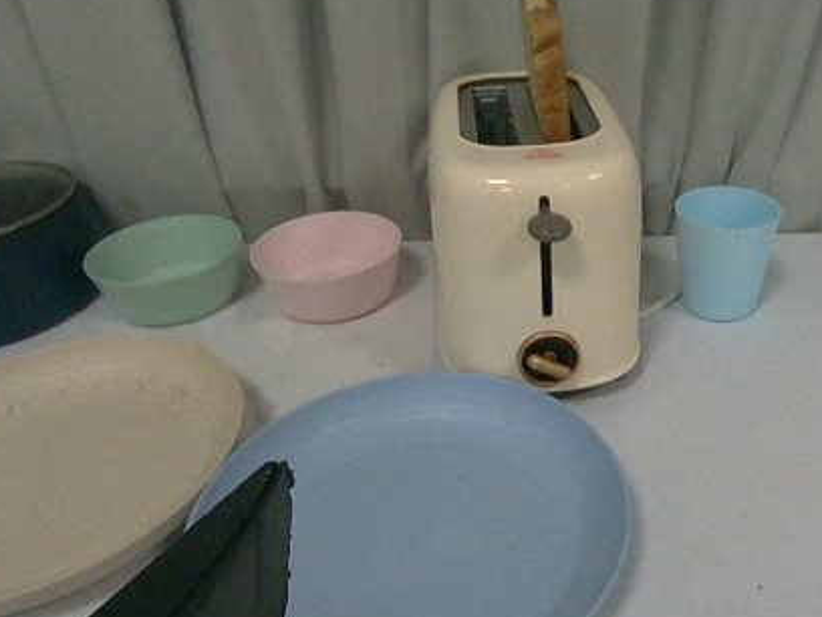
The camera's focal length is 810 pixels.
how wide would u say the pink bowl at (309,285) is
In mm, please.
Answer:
111 mm, roughly.
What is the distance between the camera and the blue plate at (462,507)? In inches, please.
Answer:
The camera is 17.4 in from the blue plate at (462,507).
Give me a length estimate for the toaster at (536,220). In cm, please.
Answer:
It comes to about 18.4 cm.
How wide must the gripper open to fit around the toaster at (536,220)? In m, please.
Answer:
0.126 m
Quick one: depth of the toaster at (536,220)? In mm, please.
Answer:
It's 451 mm away.
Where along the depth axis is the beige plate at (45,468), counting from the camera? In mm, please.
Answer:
Estimated at 477 mm.
